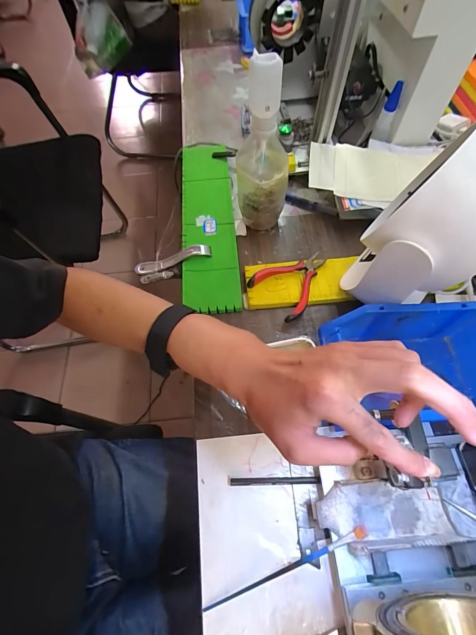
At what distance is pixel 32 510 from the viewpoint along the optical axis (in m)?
0.33

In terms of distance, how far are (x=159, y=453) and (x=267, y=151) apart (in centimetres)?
46.4

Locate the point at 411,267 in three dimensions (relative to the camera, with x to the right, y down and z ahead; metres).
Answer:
(0.169, -0.049, 0.305)

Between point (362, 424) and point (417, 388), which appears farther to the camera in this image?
point (362, 424)

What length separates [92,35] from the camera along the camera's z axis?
53.75 inches

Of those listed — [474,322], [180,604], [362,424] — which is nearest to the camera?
[362,424]

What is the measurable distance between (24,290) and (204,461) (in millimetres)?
250

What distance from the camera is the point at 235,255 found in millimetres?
468

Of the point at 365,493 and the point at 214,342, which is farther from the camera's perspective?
the point at 365,493

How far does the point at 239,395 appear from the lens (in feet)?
0.81

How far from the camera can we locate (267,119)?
0.37 m

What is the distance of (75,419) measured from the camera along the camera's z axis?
50.7 centimetres

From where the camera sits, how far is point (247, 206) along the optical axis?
47.8 centimetres

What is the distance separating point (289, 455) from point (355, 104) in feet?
1.92

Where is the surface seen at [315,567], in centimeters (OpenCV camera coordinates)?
(7.4, 23.9, 30.0)

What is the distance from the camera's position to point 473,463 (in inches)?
11.92

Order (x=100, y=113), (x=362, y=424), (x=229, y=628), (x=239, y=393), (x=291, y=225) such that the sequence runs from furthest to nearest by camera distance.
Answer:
(x=100, y=113) → (x=291, y=225) → (x=229, y=628) → (x=239, y=393) → (x=362, y=424)

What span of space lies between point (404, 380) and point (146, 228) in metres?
1.61

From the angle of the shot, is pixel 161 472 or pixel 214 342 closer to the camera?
pixel 214 342

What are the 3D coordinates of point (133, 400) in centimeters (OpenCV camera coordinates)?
(-39.4, 31.3, 117.8)

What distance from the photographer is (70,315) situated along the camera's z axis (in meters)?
0.33

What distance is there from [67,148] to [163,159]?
89.2 cm

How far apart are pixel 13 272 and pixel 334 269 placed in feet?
1.25
